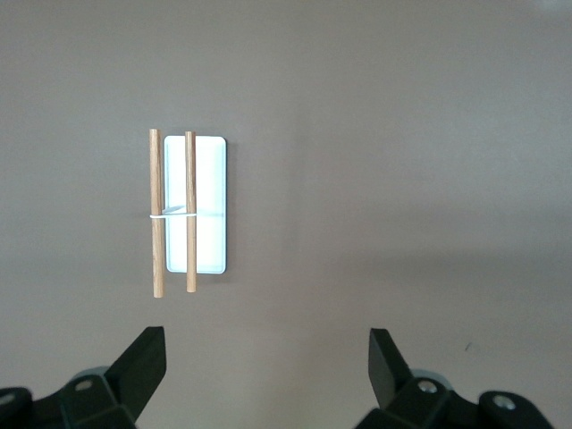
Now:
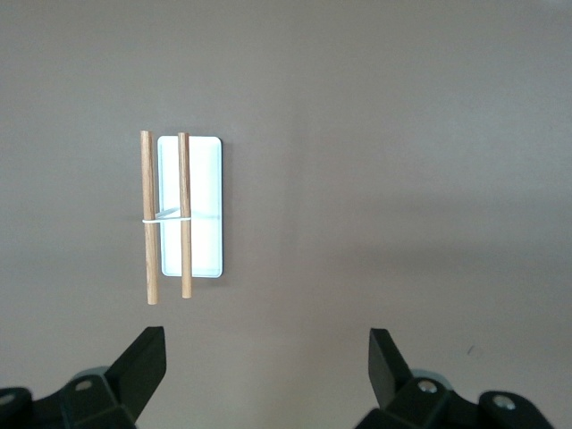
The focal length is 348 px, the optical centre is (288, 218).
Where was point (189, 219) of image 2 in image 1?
[194, 215]
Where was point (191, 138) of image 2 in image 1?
[197, 137]
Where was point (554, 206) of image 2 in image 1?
[550, 206]
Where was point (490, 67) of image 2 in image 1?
[486, 71]
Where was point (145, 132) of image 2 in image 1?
[153, 130]
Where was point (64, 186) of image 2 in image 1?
[73, 183]
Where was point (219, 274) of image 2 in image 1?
[222, 271]
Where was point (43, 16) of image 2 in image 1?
[56, 20]
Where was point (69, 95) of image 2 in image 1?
[79, 95]
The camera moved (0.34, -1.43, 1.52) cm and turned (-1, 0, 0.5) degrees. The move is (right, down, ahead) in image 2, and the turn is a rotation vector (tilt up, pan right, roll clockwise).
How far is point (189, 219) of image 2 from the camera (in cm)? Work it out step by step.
Match in image 1: (194, 215)
Lens distortion: small
Without the rotation = (194, 215) rotated by (1, 0, -0.5) degrees = (194, 210)
Disparity in y = 210 - 219 = -9 px, too small to triangulate
Depth by eye ~ 49.5 cm
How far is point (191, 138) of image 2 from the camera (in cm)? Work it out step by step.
Match in image 1: (197, 137)
Lens distortion: small
Without the rotation = (197, 137) rotated by (1, 0, -0.5) degrees = (196, 131)
Disparity in y = 131 - 138 = -7 px, too small to triangulate
Depth by eye ~ 57.7 cm
